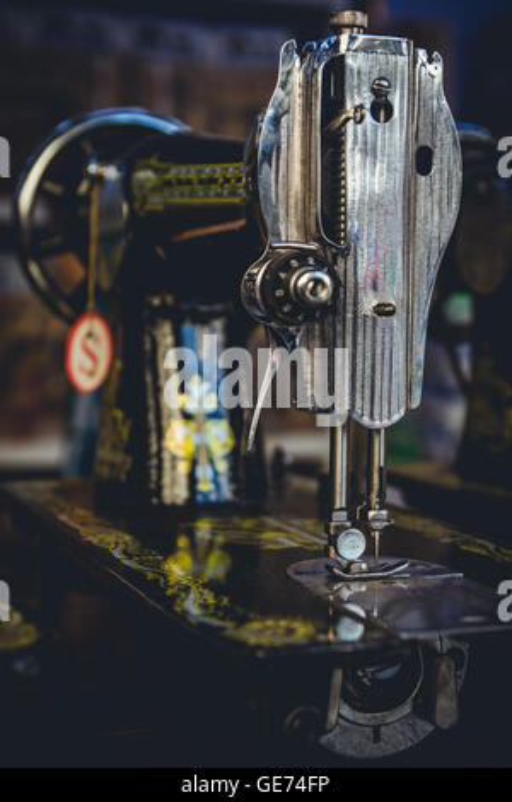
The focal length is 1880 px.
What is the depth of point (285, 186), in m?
0.746
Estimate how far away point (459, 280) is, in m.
0.987
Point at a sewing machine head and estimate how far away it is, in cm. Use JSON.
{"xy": [355, 243], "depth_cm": 74.3}
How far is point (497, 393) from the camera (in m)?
0.977
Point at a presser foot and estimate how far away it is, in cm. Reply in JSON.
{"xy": [366, 570], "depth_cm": 75.4}
